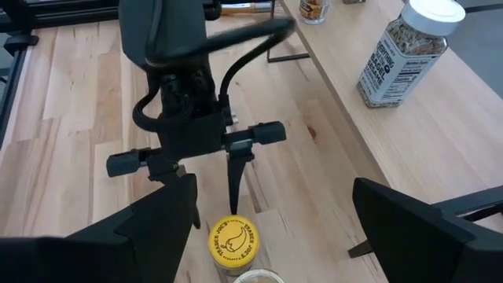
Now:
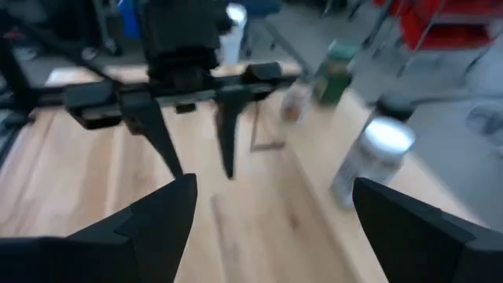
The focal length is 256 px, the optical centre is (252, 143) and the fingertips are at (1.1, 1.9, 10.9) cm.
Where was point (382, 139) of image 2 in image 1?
[426, 11]
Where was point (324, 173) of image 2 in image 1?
[350, 71]
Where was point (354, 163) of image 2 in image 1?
[386, 51]
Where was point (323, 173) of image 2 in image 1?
[348, 71]
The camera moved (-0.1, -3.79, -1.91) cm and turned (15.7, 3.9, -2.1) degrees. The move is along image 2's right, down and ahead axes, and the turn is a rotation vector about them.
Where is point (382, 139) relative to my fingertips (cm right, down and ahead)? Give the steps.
Same point in image 1: (426, 11)
Lens distortion: small
Corrected for the turn = (426, 11) rotated by (-15.7, -3.9, 2.1) degrees = (391, 99)
Disparity in y = 99 − 139 = -40 px
Pixels from centre = 99 − 143 = -44 px
Depth = (focal length × move down − pixels from centre × move ahead) ÷ disparity = (256 × (-3.79) − (-44) × (-1.91)) ÷ (-40) = (-970.24 − 84.04) ÷ (-40) = -1054.28 ÷ (-40) = 26.4 cm
Right of the camera = (x − centre x) × depth ÷ focal length = (382 − 252) × 26.4 ÷ 256 = 13.4 cm
Down from the camera = (y − centre y) × depth ÷ focal length = (139 − 143) × 26.4 ÷ 256 = -0.4 cm
From the fingertips = (right, down, depth) − fingertips = (13.4, -0.4, 26.4) − (1.1, 1.9, 10.9) = (12.3, -2.3, 15.5) cm
Between the fingers? no
